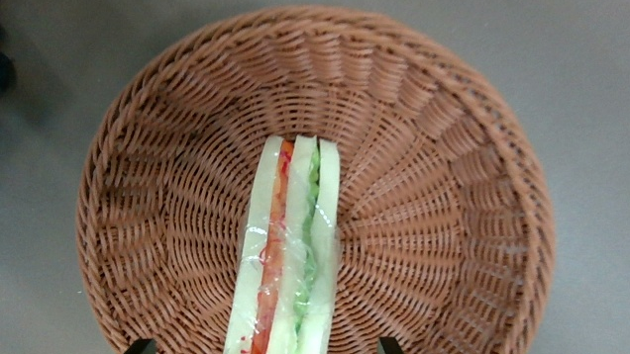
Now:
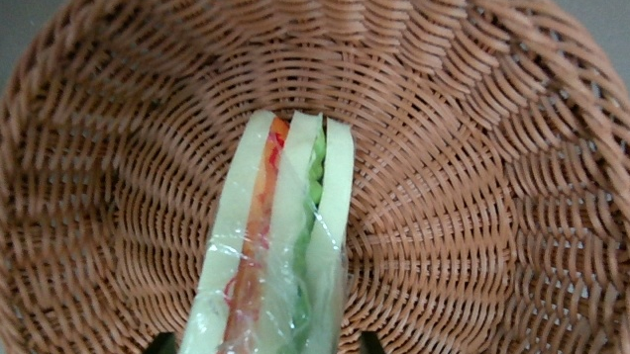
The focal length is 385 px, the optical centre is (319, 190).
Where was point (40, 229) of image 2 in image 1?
[116, 230]
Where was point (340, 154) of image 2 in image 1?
[330, 164]
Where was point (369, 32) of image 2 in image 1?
[346, 77]
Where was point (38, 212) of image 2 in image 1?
[115, 218]
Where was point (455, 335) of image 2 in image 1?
[424, 292]
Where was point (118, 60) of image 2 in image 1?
[171, 107]
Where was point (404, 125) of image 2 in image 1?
[375, 139]
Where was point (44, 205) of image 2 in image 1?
[119, 212]
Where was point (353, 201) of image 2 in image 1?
[341, 196]
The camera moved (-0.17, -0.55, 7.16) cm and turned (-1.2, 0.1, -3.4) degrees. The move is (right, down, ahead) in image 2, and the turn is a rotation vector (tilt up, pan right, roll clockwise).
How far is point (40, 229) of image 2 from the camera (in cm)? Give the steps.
Same point in image 1: (116, 230)
Lens distortion: small
Without the rotation = (116, 230) rotated by (1.2, -0.1, 3.4) degrees = (114, 210)
Disparity in x = 114 − 40 = 74 px
Pixels from centre = 114 − 319 = -205 px
Depth = (focal length × move right − pixels from centre × move ahead) / disparity = (385 × (-0.17) − (-205) × 7.16) / 74 = (-65.45 − (-1467.8)) / 74 = 1402.35 / 74 = 19.0 cm
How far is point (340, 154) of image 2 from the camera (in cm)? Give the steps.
Same point in image 1: (330, 164)
Lens distortion: small
Without the rotation = (330, 164) rotated by (1.2, -0.1, 3.4) degrees = (331, 157)
Disparity in x = 331 − 340 = -9 px, too small to triangulate
Depth ≈ 16.0 cm
